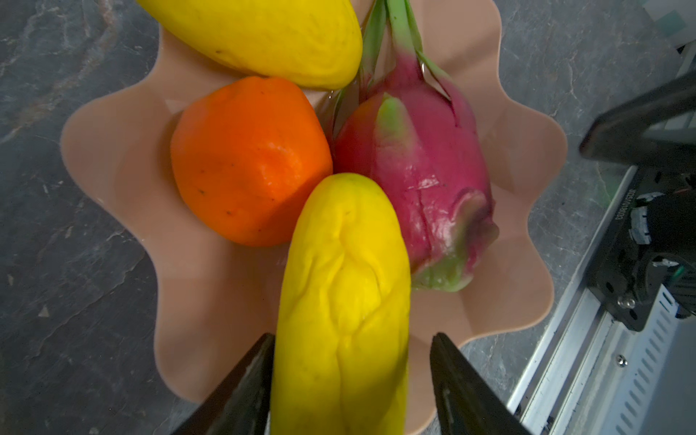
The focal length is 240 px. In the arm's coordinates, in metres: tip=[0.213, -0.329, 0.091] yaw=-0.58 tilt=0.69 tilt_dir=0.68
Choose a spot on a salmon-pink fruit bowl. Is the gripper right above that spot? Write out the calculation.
Salmon-pink fruit bowl: at (112, 150)
Going straight down, the gripper lands at: (348, 352)
Gap right in the image ~ -0.097 m
Gap up in the image ~ 0.075 m
Image right, in the arm's axes = (cos(yaw), sin(yaw)) = (cos(-0.58), sin(-0.58)) = (0.836, -0.548)
Image up, in the arm's axes = (-sin(yaw), cos(yaw)) = (0.548, 0.836)
Move = gap right * image right + gap up * image up = -0.097 * (0.836, -0.548) + 0.075 * (0.548, 0.836) = (-0.040, 0.116) m
Target = tip + move = (0.213, -0.329) + (-0.040, 0.116) = (0.173, -0.213) m
Distance to move = sqrt((-0.040)**2 + 0.116**2) = 0.123 m
Lined up (within 0.02 m)? 0.123 >= 0.02, so no
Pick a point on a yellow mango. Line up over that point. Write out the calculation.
Yellow mango: at (264, 33)
Going straight down, the gripper lands at: (348, 352)
Gap right in the image ~ -0.038 m
Gap up in the image ~ 0.121 m
Image right, in the arm's axes = (cos(yaw), sin(yaw)) = (cos(-0.58), sin(-0.58)) = (0.836, -0.548)
Image up, in the arm's axes = (-sin(yaw), cos(yaw)) = (0.548, 0.836)
Move = gap right * image right + gap up * image up = -0.038 * (0.836, -0.548) + 0.121 * (0.548, 0.836) = (0.035, 0.122) m
Target = tip + move = (0.213, -0.329) + (0.035, 0.122) = (0.248, -0.207) m
Distance to move = sqrt(0.035**2 + 0.122**2) = 0.127 m
Lined up before the move (within 0.02 m)? 0.127 >= 0.02, so no
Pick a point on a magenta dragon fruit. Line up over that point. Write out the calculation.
Magenta dragon fruit: at (421, 169)
Going straight down, the gripper lands at: (348, 352)
Gap right in the image ~ 0.031 m
Gap up in the image ~ 0.068 m
Image right, in the arm's axes = (cos(yaw), sin(yaw)) = (cos(-0.58), sin(-0.58)) = (0.836, -0.548)
Image up, in the arm's axes = (-sin(yaw), cos(yaw)) = (0.548, 0.836)
Move = gap right * image right + gap up * image up = 0.031 * (0.836, -0.548) + 0.068 * (0.548, 0.836) = (0.063, 0.040) m
Target = tip + move = (0.213, -0.329) + (0.063, 0.040) = (0.276, -0.289) m
Distance to move = sqrt(0.063**2 + 0.040**2) = 0.075 m
Lined up before the move (within 0.02 m)? 0.075 >= 0.02, so no
